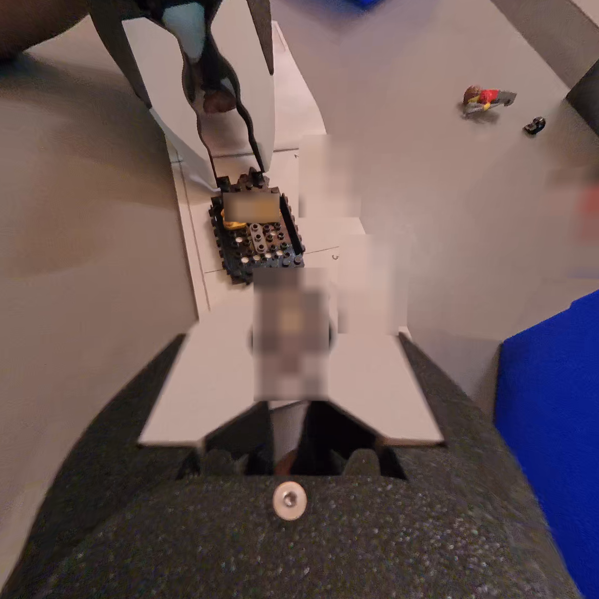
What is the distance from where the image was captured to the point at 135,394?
7.2 centimetres

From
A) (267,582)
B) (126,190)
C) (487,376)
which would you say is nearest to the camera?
(267,582)

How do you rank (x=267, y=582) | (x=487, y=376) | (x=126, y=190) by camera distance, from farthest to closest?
(x=126, y=190) > (x=487, y=376) > (x=267, y=582)

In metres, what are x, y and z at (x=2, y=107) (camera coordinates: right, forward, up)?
(-0.231, 0.220, 0.149)

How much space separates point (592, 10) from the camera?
401 mm

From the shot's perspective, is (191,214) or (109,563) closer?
(109,563)

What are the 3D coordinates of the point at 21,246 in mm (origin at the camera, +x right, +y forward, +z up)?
(-178, 179, 34)

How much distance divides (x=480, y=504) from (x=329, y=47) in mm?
389

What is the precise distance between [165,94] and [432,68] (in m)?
0.286

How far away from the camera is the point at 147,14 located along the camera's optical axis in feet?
0.522

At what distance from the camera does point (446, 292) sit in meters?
0.205

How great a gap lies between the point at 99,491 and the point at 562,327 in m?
0.201

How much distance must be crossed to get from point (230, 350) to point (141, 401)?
2.7 cm

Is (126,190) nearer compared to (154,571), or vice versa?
(154,571)

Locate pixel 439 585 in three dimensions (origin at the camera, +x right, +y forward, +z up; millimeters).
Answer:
(20, 40, -41)

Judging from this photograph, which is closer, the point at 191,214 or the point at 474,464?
the point at 474,464

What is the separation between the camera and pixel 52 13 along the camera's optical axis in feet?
0.705

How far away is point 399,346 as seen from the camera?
3.48 inches

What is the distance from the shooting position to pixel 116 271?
18.1 cm

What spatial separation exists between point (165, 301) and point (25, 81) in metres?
0.235

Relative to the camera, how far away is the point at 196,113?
17.7 cm

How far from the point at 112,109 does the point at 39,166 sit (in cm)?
7.5

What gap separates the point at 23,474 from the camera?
135 mm
